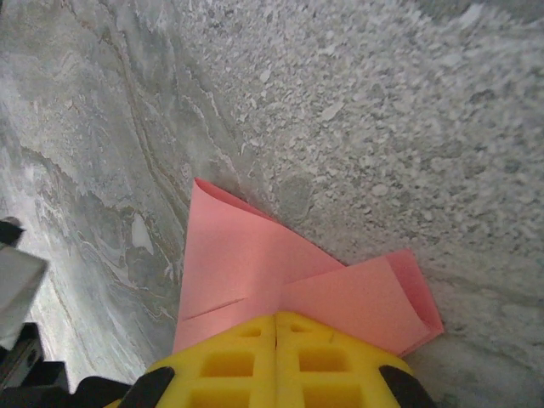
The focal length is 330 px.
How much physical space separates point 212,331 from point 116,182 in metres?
0.09

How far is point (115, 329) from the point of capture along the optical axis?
0.20 m

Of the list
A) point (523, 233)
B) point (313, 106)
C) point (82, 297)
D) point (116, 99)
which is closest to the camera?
point (523, 233)

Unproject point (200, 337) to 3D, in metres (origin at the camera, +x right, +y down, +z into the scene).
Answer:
(-0.027, 0.049, 0.122)

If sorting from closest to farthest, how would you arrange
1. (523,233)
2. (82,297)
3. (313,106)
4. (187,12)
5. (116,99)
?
(523,233), (313,106), (187,12), (116,99), (82,297)

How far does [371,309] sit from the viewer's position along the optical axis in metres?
0.07

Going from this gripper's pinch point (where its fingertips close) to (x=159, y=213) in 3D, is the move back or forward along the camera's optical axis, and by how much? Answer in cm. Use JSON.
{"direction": "forward", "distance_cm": 4.5}

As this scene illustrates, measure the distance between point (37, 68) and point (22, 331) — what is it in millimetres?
193

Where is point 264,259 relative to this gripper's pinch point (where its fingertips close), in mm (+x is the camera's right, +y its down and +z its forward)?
(-3, -20, 1)

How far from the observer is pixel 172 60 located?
115mm

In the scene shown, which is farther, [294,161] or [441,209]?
[294,161]

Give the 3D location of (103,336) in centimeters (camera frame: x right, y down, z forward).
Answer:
(-11.5, 8.9, 22.3)

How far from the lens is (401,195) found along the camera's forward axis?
66 millimetres

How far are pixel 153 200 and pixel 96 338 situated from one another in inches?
6.16

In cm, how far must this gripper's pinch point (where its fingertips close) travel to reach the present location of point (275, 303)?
0.8

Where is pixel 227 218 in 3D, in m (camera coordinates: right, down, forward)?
(-0.014, 0.004, 0.102)

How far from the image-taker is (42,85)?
23.3 cm

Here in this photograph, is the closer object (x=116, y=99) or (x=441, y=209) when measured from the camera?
(x=441, y=209)

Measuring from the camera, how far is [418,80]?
0.198ft

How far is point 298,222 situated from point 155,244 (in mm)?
84

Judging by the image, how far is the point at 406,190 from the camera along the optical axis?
0.214 feet

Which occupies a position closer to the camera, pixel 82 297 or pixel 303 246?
pixel 303 246

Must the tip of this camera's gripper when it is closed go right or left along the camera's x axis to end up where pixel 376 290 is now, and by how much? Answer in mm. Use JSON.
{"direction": "right", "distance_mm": 21}

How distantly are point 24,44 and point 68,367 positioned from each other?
0.29m

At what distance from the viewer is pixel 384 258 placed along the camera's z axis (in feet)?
0.23

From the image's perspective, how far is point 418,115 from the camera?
0.201 feet

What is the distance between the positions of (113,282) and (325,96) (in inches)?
6.76
